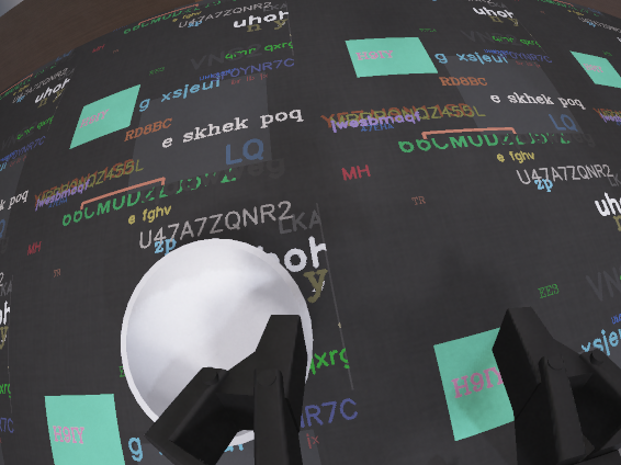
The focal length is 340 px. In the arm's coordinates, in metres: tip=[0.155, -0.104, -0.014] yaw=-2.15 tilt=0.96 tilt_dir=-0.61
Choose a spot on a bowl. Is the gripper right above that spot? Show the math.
Bowl: pixel (203, 317)
Where the gripper would land, going straight down: (387, 348)
Offset right in the picture ≈ -0.082 m
Offset up in the picture ≈ 0.012 m
Picture right, in the arm's axes = (cos(yaw), sin(yaw)) = (cos(-2.15), sin(-2.15)) = (-0.547, -0.837)
Picture up, in the arm's axes = (-sin(yaw), cos(yaw)) = (0.837, -0.547)
Move = offset right × picture right + offset up × picture up = -0.082 × (-0.547, -0.837) + 0.012 × (0.837, -0.547) = (0.055, 0.062) m
Target = tip + move = (0.155, -0.104) + (0.055, 0.062) = (0.210, -0.042) m
Length of the move = √(0.055² + 0.062²) = 0.083 m
Lined up (within 0.02 m)? 0.083 ≥ 0.02, so no
